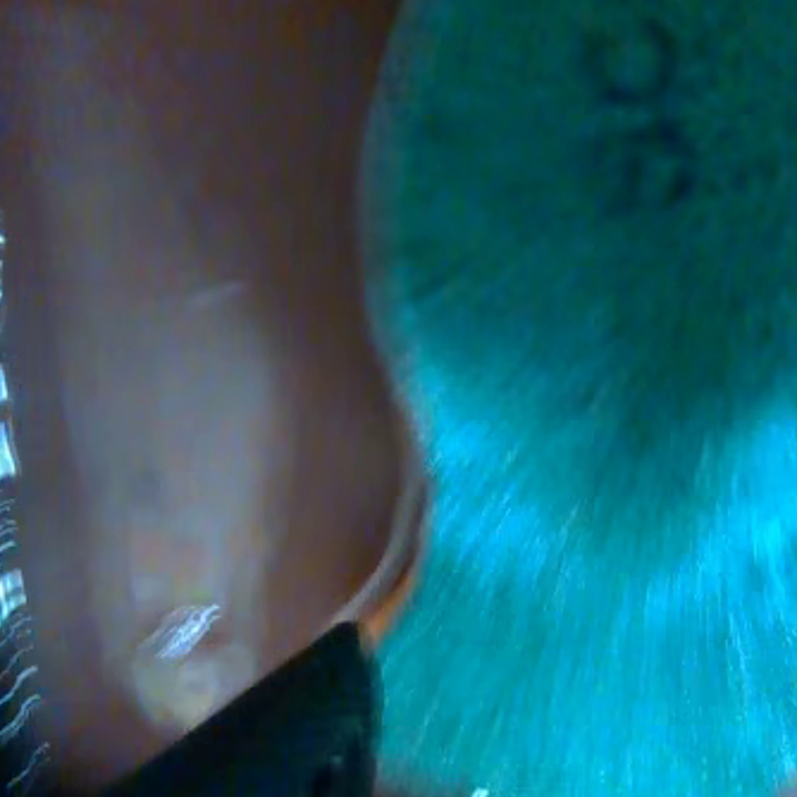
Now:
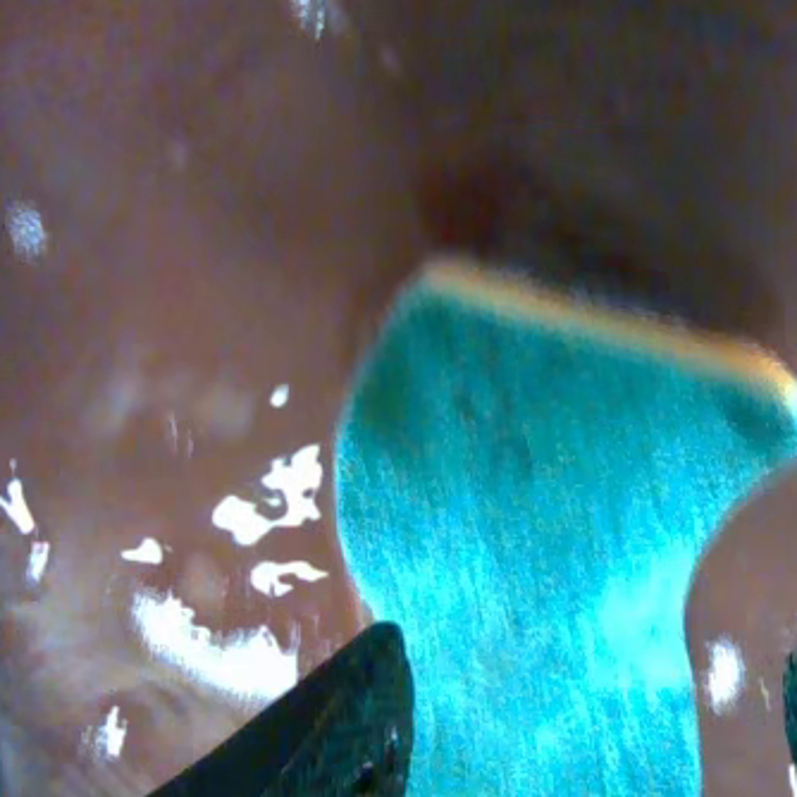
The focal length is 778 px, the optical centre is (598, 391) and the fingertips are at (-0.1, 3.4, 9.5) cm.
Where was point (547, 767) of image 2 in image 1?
[652, 644]
